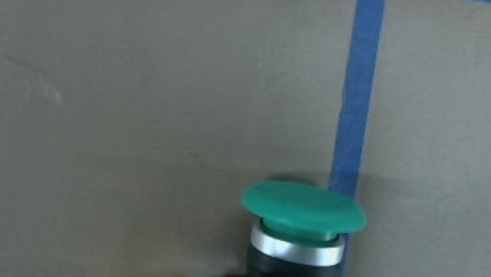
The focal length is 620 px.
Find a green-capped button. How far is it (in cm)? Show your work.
Position in the image: (301, 213)
Endpoints: (243, 200), (364, 227)
Span in the image = √((364 − 243)² + (227 − 200)²) = 124 px
Actual span ≈ 3.7 cm
Distance = focal length × actual span / span in the image = 620 × 3.7 / 124 = 18.5 cm
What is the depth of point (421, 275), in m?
0.221
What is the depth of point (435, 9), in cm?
21.2
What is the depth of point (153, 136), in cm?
20.4
